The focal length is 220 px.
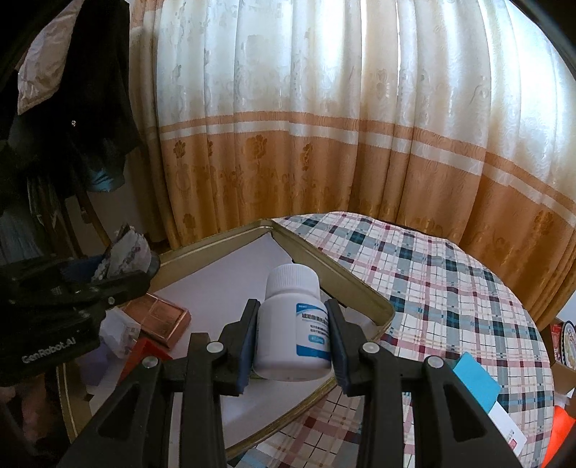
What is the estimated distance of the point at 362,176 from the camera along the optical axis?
1.732 feet

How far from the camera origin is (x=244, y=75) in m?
0.49

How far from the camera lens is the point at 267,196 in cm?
74.7

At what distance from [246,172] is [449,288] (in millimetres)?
631

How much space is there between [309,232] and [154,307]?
9.61 inches

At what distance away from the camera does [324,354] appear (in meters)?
0.08

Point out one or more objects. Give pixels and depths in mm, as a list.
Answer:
- white pill bottle [293,324]: 88 mm
- checked tabletop [449,287]: 246 mm
- gold-rimmed tray [346,284]: 214 mm
- copper-coloured case [158,318]: 175 mm

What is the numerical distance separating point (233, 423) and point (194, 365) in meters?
0.11

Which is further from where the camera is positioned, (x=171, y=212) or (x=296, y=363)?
(x=171, y=212)

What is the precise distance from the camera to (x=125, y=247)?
0.385 feet

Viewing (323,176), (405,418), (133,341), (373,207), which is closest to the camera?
(405,418)

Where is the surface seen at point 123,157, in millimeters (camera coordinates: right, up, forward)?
(-684, 370, 660)

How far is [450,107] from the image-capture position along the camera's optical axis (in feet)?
1.03

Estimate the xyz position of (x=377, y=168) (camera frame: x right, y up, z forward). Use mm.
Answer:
(214, 196, 490)

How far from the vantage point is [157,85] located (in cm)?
61.0

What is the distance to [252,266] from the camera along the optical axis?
0.26m

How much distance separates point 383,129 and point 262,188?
432mm

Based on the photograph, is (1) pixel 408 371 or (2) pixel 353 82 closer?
(1) pixel 408 371
